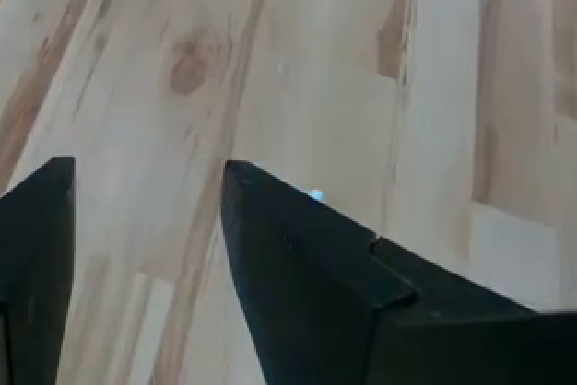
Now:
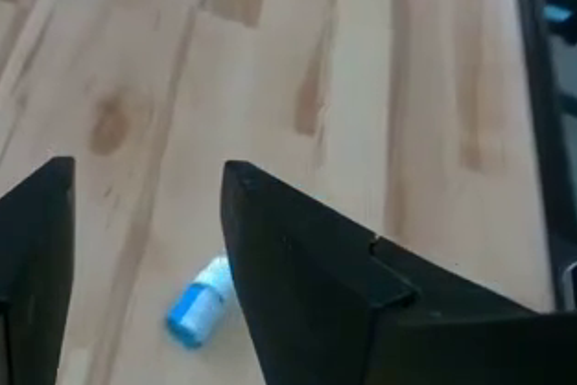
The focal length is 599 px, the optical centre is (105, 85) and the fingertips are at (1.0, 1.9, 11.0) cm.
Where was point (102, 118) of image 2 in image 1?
[180, 59]
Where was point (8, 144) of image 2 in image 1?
[87, 84]
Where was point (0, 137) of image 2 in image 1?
[80, 77]
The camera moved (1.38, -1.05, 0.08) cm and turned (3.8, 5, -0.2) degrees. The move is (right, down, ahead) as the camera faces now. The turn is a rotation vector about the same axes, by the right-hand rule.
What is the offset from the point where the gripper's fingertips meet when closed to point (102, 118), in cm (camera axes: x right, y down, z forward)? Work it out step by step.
In image 1: (180, 59)
Lens distortion: small
Without the rotation = (180, 59) rotated by (-3.8, -5, 0.2) degrees = (127, 99)
Disparity in x = 127 − 102 = 25 px
Pixels from centre = 127 − 105 = 22 px
Depth = (focal length × move right − pixels from centre × move ahead) ÷ disparity = (599 × 1.38 − 22 × 0.08) ÷ 25 = (826.62 − 1.76) ÷ 25 = 824.86 ÷ 25 = 33.0 cm
Right of the camera = (x − centre x) × depth ÷ focal length = (102 − 105) × 33.0 ÷ 599 = -0.2 cm
Down from the camera = (y − centre y) × depth ÷ focal length = (118 − 85) × 33.0 ÷ 599 = 1.8 cm
Offset = (right, down, depth) − fingertips = (-0.2, 1.8, 33.0) − (1.0, 1.9, 11.0) = (-1.2, -0.1, 22.0) cm
Between the fingers? no
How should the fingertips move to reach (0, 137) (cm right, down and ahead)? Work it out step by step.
In image 1: (80, 77)
Lens distortion: small
Without the rotation = (80, 77) rotated by (-3.8, -5, 0.2) degrees = (27, 117)
Disparity in x = 27 − 0 = 27 px
Pixels from centre = 27 − 105 = -78 px
Depth = (focal length × move right − pixels from centre × move ahead) ÷ disparity = (599 × 1.38 − (-78) × 0.08) ÷ 27 = (826.62 − (-6.24)) ÷ 27 = 832.86 ÷ 27 = 30.8 cm
Right of the camera = (x − centre x) × depth ÷ focal length = (0 − 105) × 30.8 ÷ 599 = -5.4 cm
Down from the camera = (y − centre y) × depth ÷ focal length = (137 − 85) × 30.8 ÷ 599 = 2.7 cm
Offset = (right, down, depth) − fingertips = (-5.4, 2.7, 30.8) − (1.0, 1.9, 11.0) = (-6.4, 0.8, 19.8) cm
Between the fingers? no
